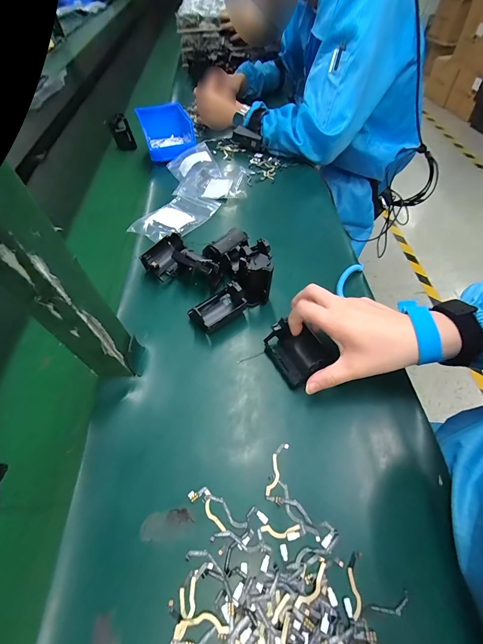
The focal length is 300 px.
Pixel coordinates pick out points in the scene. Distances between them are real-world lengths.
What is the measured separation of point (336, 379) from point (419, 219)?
1613 millimetres

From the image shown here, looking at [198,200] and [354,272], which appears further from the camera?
[198,200]

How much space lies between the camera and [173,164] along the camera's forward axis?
656 millimetres

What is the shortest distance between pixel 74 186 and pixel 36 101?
28.7 cm

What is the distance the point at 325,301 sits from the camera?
1.070 feet

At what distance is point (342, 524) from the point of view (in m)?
0.265

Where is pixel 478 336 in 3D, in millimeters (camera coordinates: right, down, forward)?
(216, 13, 270)

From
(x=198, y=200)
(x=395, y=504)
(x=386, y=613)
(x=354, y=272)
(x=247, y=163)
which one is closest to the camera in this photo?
(x=386, y=613)

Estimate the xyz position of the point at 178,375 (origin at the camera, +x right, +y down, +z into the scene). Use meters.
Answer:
(-0.076, 0.064, 0.355)

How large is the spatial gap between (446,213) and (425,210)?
11.6cm

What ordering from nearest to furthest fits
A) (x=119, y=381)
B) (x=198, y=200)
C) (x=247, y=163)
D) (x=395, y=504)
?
1. (x=395, y=504)
2. (x=119, y=381)
3. (x=198, y=200)
4. (x=247, y=163)

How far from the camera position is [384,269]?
1429 mm

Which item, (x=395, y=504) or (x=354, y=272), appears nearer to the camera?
(x=395, y=504)

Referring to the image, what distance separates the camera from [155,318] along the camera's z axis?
0.409m

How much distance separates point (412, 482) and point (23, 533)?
0.371 m

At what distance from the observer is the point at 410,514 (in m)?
0.265

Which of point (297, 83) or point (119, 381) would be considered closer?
point (119, 381)

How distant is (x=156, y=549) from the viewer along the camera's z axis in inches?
10.17

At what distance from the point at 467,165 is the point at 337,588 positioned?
8.005ft

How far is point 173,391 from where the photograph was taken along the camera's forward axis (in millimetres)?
344

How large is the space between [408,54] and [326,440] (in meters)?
0.816

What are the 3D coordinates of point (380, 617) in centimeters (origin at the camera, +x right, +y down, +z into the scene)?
(10.8, 23.0, 23.1)

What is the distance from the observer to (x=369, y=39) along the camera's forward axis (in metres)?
0.564
